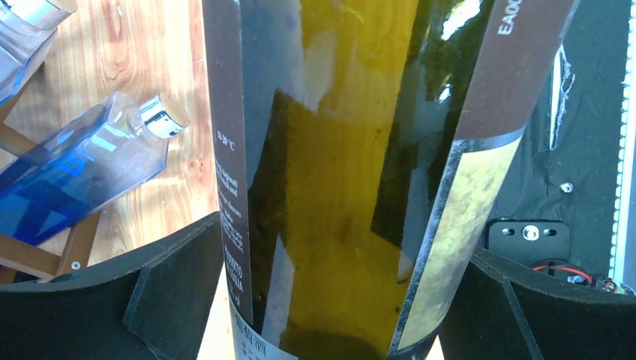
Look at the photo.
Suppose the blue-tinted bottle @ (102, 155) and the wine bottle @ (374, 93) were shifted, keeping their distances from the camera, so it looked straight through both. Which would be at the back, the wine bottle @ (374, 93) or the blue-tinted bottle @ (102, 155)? The blue-tinted bottle
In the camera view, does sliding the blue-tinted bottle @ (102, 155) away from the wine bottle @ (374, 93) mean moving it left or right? Left
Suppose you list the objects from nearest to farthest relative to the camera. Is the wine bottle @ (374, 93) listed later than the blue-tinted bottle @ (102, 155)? No
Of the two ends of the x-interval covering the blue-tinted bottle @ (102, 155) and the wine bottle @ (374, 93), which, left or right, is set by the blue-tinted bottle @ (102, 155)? Left
